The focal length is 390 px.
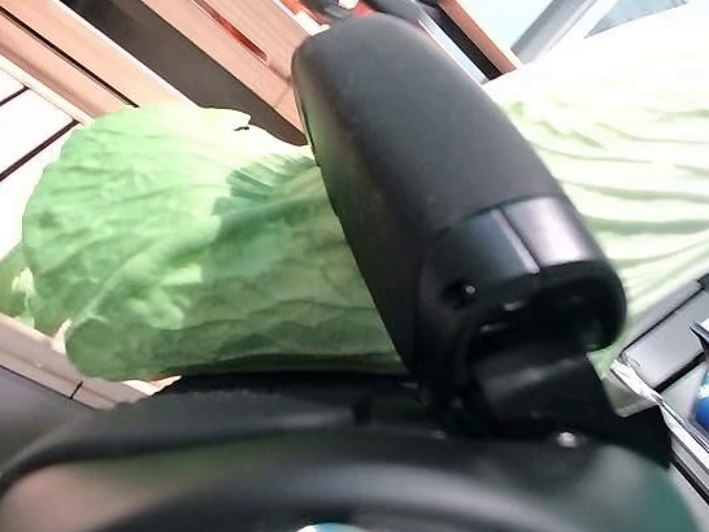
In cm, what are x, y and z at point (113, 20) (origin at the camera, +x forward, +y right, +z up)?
(28.9, -18.5, 18.9)

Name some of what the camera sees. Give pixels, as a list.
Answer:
- cabbage (188,271)

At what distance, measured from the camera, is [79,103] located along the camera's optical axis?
31.1 cm

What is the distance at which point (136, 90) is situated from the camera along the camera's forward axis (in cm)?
30.2

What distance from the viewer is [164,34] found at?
0.296 meters

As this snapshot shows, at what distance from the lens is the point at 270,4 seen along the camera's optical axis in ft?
0.902

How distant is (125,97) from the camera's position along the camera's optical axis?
30.9cm

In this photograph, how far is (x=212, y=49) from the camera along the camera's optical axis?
299 mm

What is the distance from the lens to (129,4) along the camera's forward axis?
0.942 feet

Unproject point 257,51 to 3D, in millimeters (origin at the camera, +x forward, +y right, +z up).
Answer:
(299, -75, 167)

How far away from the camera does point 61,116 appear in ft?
1.007
